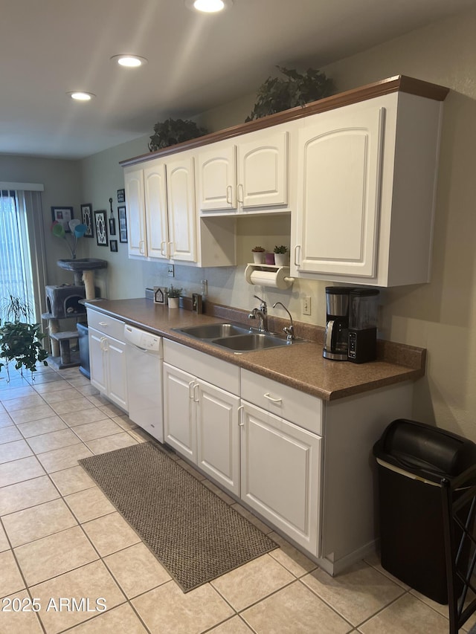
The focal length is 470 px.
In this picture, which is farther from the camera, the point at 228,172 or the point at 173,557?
the point at 228,172

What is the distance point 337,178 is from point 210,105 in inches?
65.9

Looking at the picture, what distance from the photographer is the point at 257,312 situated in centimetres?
314

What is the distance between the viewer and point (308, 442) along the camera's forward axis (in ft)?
6.70

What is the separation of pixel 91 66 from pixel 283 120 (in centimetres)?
112

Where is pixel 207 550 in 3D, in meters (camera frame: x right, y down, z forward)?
(-0.15, 1.15, 2.29)

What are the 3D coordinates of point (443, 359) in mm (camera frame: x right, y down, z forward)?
(946, 195, 2148)

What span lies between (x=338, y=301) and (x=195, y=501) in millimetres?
1422

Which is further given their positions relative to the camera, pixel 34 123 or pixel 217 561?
pixel 34 123

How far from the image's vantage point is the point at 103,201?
5.46 m

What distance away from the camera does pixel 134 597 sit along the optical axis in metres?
2.01

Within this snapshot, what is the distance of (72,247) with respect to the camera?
20.1ft

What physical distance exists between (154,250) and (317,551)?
2571 millimetres

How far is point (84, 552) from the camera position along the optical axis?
2303 mm

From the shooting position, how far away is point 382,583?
6.85 ft

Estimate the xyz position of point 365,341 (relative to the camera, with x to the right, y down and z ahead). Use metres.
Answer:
(0.63, 0.12, 2.31)

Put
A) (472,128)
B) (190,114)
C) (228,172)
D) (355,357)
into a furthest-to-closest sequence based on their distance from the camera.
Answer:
(190,114) > (228,172) > (355,357) > (472,128)

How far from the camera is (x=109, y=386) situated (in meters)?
4.05

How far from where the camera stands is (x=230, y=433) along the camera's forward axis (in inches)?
101

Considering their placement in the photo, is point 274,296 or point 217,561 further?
point 274,296

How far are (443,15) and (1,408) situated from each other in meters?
4.28

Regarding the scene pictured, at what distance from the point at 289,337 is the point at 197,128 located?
179cm

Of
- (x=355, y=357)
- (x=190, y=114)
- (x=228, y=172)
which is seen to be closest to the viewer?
(x=355, y=357)
